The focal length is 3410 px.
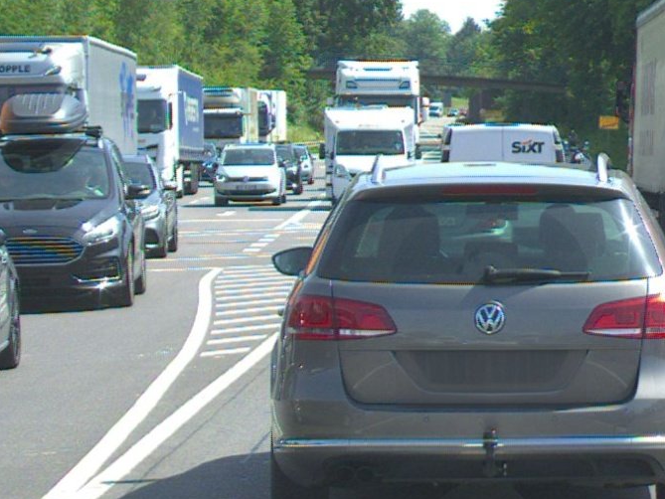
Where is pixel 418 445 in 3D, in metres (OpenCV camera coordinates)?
(0.32, 0.71, 12.37)

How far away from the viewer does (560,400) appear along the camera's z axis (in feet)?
41.0

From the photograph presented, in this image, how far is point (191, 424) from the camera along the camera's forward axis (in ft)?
61.5

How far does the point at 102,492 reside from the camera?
15289 millimetres

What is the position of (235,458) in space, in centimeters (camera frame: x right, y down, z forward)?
(-48, 103, 1693)

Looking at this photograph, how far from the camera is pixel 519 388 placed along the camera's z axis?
493 inches

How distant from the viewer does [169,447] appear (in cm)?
1747

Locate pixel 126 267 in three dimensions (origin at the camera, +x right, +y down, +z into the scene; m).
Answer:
(-2.01, 0.17, 33.44)

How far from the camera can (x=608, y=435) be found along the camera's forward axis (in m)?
12.3

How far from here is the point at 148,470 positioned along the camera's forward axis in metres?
16.3

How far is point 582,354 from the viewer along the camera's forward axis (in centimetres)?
1241

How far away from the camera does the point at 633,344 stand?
1250 cm
